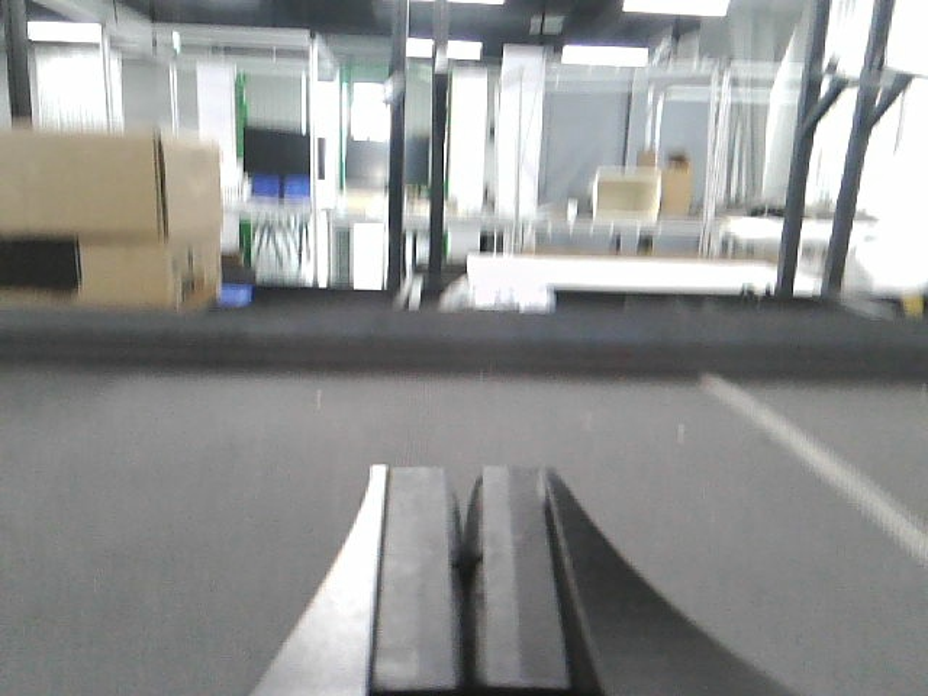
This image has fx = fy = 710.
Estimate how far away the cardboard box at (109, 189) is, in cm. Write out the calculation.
Actual size ≈ 13.2 cm
Edge pixels: (108, 240), (112, 135)
Apparent size = √((112 - 108)² + (240 - 135)²) = 105 px
Distance from the camera = focal length · actual size / apparent size = 710 · 13.2 / 105 = 89.3 cm
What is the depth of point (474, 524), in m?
0.099
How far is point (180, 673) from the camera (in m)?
0.376
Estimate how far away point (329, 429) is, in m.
0.727
